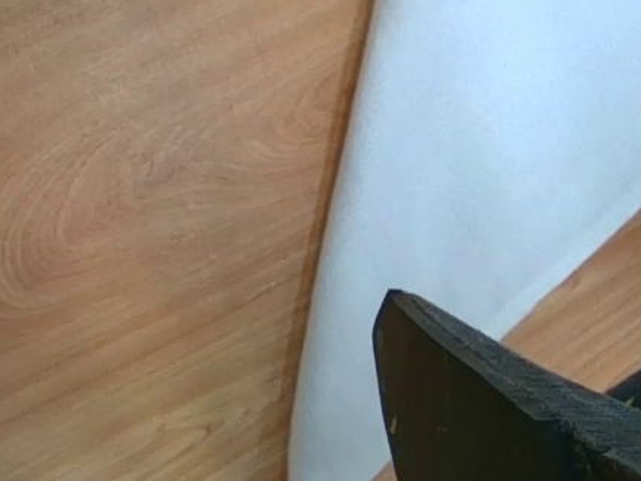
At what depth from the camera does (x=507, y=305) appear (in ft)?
1.31

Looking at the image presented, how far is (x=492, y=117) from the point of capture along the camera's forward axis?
0.38 meters

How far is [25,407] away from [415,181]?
16.2 centimetres

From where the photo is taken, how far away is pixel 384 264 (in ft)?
1.20

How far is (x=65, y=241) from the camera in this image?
303 mm

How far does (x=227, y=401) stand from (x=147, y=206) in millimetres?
79

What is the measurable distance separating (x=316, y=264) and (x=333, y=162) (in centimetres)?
3.7

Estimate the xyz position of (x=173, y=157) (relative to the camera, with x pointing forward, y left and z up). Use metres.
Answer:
(0.316, 0.049, 0.028)

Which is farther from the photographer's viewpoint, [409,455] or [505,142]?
[505,142]

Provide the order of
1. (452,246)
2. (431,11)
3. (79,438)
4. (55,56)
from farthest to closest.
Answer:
(452,246), (431,11), (79,438), (55,56)

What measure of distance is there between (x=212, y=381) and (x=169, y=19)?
12.7 centimetres

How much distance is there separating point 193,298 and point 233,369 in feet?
0.10

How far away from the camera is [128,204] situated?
1.021 feet

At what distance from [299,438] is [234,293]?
0.06 m

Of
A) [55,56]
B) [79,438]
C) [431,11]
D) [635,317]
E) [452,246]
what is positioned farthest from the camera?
[635,317]

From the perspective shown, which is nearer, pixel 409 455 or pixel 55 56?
pixel 409 455

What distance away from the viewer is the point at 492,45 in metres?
0.37

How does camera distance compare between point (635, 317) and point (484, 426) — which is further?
point (635, 317)

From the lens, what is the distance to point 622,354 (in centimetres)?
43.7

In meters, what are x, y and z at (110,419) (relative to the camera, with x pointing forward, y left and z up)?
(0.324, 0.072, -0.061)

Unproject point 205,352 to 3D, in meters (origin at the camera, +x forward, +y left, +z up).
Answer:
(0.338, 0.041, -0.039)

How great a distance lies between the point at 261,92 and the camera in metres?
0.33

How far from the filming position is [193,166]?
1.050 feet
